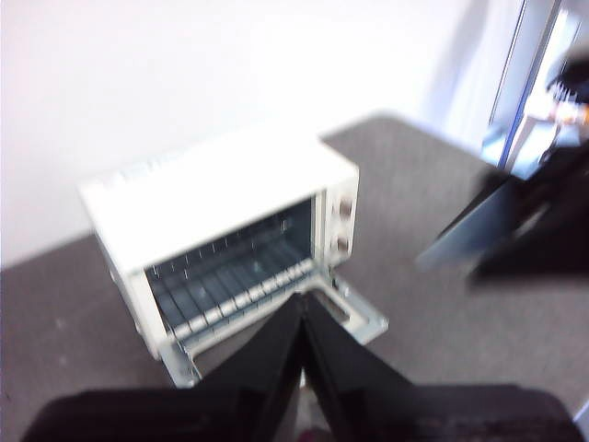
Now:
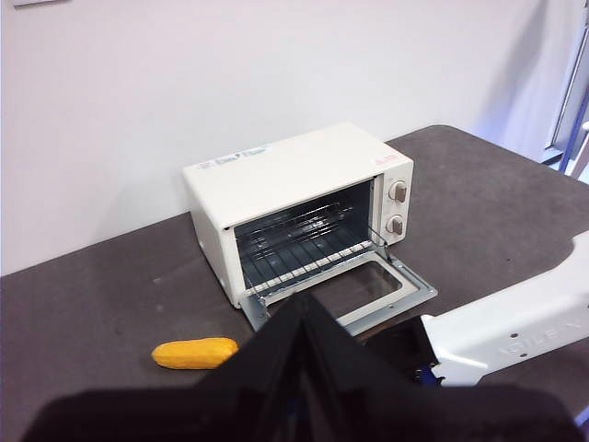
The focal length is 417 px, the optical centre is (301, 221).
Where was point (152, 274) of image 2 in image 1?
[53, 316]
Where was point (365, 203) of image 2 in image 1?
[307, 219]
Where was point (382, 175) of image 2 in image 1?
[324, 192]
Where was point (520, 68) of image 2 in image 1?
[463, 49]
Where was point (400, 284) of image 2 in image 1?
[347, 317]
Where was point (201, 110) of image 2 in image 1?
[103, 111]
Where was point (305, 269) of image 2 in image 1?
[236, 306]
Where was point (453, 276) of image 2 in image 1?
[404, 296]
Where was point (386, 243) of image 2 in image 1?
[331, 265]
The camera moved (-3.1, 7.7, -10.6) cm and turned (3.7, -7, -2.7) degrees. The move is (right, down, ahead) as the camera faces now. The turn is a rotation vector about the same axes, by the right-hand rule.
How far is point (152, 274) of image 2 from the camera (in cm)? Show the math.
Match in image 1: (53, 316)
Lens distortion: small
With the camera's turn undone = (53, 316) rotated by (-3.7, 7, 2.7) degrees = (110, 328)
Parallax in y = 328 - 274 = 54 px
Pixels from centre = 328 - 221 = 107 px
Depth = (focal length * move down - pixels from centre * move ahead) / parallax = (417 * 7.7 - 107 * (-10.6)) / 54 = (3210.9 - (-1134.2)) / 54 = 4345.1 / 54 = 80.5 cm
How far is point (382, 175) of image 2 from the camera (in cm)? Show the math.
Match in image 1: (324, 192)
Lens distortion: small
With the camera's turn undone = (324, 192) rotated by (-3.7, 7, 2.7) degrees = (376, 221)
Parallax in y = 221 - 175 = 46 px
Pixels from centre = 221 - 221 = 0 px
Depth = (focal length * move down - pixels from centre * move ahead) / parallax = (417 * 7.7 - 0 * (-10.6)) / 46 = (3210.9 - 0) / 46 = 3210.9 / 46 = 69.8 cm
